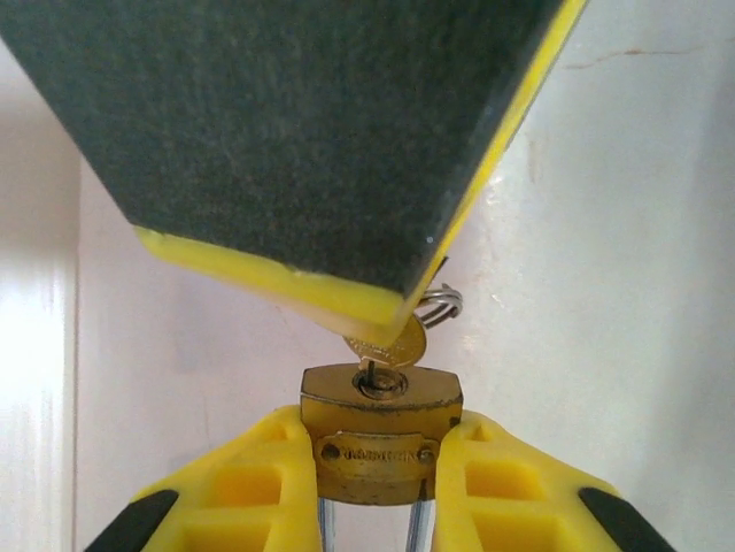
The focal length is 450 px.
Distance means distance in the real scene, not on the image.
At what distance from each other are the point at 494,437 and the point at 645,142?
9.7cm

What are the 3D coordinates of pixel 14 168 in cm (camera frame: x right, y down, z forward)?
(-34.9, -10.5, 44.1)

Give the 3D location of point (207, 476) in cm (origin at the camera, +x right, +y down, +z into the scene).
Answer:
(-2.4, 3.1, 6.8)

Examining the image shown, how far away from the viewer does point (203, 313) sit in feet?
0.97

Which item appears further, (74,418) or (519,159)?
(74,418)

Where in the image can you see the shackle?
[419,523]

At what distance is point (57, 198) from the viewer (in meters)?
0.47

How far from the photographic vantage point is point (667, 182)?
0.12 m

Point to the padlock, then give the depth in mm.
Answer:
[381, 431], 78 mm

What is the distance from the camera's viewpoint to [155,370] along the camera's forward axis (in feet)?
1.16

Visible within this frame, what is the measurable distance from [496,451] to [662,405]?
7.9cm

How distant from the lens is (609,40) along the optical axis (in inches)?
5.11

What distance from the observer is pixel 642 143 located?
12.5 centimetres

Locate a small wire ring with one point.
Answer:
(442, 305)

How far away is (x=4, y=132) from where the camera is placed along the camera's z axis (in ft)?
1.41

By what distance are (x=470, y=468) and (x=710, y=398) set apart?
0.09m

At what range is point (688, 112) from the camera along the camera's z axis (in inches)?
4.64

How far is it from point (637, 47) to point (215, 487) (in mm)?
149

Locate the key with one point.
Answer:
[396, 345]

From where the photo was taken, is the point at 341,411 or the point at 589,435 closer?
the point at 341,411
